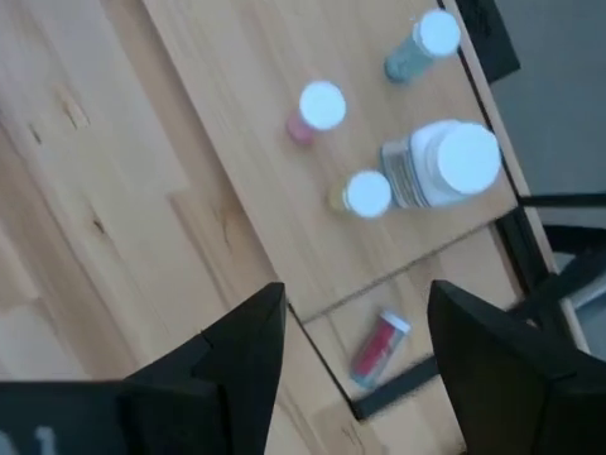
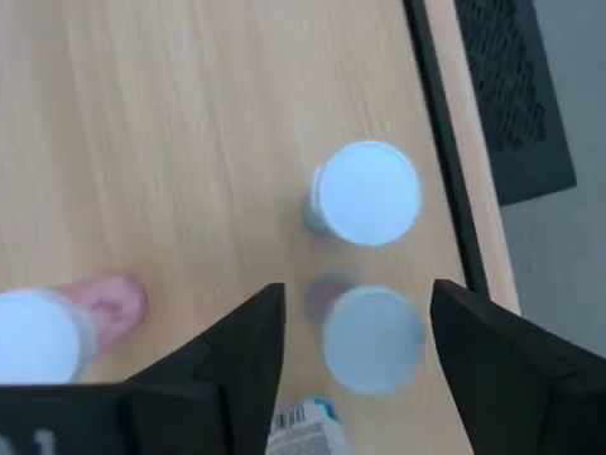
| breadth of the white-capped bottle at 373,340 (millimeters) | 26 |
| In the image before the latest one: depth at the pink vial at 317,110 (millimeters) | 226 |
